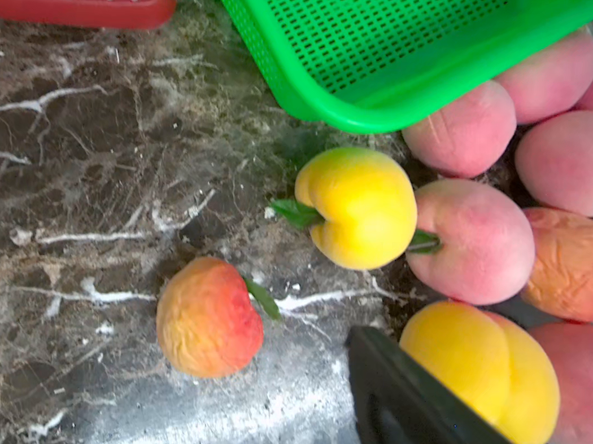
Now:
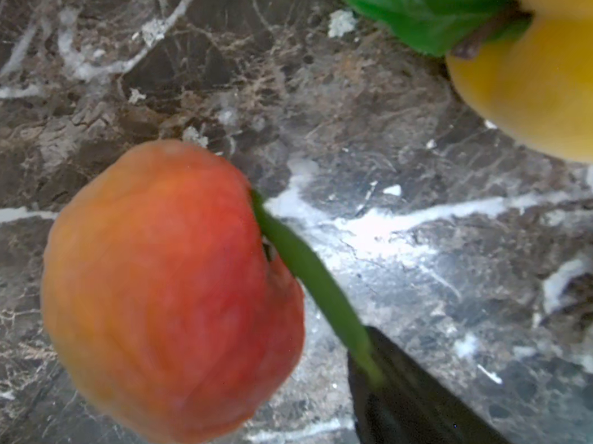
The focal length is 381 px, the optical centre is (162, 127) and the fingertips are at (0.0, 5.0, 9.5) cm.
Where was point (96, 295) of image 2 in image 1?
[185, 319]
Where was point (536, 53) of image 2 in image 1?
[327, 231]
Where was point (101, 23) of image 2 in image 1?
[171, 206]
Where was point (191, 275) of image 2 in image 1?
[225, 310]
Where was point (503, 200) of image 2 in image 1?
[342, 292]
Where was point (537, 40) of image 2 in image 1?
[327, 226]
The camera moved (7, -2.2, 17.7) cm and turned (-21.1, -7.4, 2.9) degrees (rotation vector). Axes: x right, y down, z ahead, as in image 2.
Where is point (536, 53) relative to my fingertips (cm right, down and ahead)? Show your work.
In image 1: (327, 231)
Lens distortion: small
With the camera's turn undone = (327, 231) rotated by (21.1, 7.4, -2.9) degrees = (386, 80)
Disparity in x = 386 - 536 = -150 px
Pixels from centre = 386 - 162 = 224 px
Depth = (focal length * move right - pixels from centre * move ahead) / disparity = (381 * 7 - 224 * 17.7) / (-150) = (2667 - 3964.8) / (-150) = -1297.8 / (-150) = 8.7 cm
Right of the camera = (x - centre x) * depth / focal length = (536 - 162) * 8.7 / 381 = 8.5 cm
Down from the camera = (y - centre y) * depth / focal length = (53 - 127) * 8.7 / 381 = -1.7 cm
From the fingertips = (right, down, depth) - fingertips = (8.5, -1.7, 8.7) - (0.0, 5.0, 9.5) = (8.5, -6.7, -0.8) cm
Between the fingers? no
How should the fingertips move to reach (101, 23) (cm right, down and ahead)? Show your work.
In image 1: (171, 206)
Lens distortion: small
With the camera's turn undone = (171, 206) rotated by (21.1, 7.4, -2.9) degrees = (221, 62)
Disparity in x = 221 - 101 = 120 px
Pixels from centre = 221 - 162 = 59 px
Depth = (focal length * move right - pixels from centre * move ahead) / disparity = (381 * 7 - 59 * 17.7) / 120 = (2667 - 1044.3) / 120 = 1622.7 / 120 = 13.5 cm
Right of the camera ~ -2.2 cm
Down from the camera ~ -3.5 cm
From the fingertips = (right, down, depth) - fingertips = (-2.2, -3.5, 13.5) - (0.0, 5.0, 9.5) = (-2.2, -8.5, 4.0) cm
Between the fingers? no
